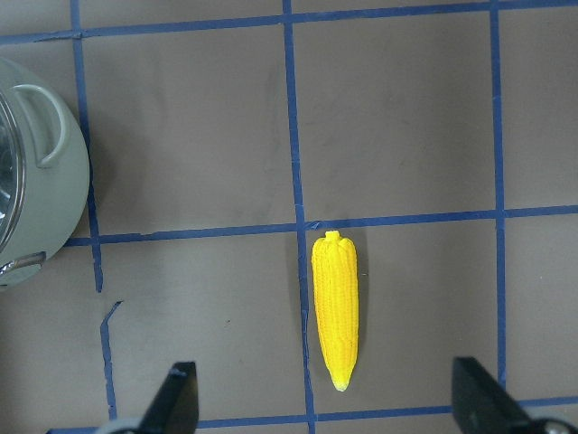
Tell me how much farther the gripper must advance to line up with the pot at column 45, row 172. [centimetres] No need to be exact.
23
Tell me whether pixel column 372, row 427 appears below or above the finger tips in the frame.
below
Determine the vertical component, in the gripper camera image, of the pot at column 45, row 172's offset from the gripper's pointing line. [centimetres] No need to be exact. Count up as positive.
+8
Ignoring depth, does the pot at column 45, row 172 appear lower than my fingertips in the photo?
no
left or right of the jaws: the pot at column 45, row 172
left
